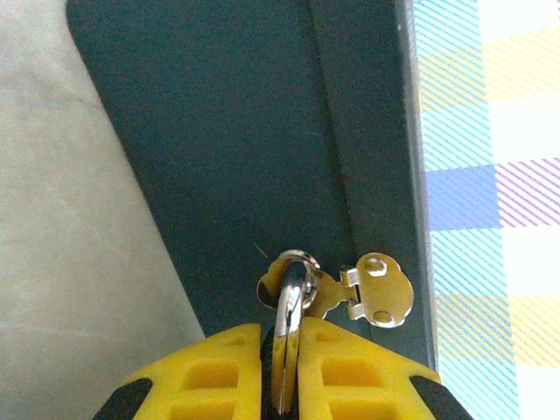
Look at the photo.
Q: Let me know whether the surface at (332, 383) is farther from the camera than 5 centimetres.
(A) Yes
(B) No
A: (A) Yes
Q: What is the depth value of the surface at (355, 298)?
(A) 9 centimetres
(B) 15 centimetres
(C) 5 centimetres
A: (A) 9 centimetres
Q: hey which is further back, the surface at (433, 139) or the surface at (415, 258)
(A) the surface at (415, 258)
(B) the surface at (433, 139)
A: (B) the surface at (433, 139)
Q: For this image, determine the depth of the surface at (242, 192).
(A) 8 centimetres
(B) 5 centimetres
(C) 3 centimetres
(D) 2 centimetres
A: (A) 8 centimetres
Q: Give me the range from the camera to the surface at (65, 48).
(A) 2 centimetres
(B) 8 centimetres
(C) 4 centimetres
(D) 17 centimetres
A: (B) 8 centimetres
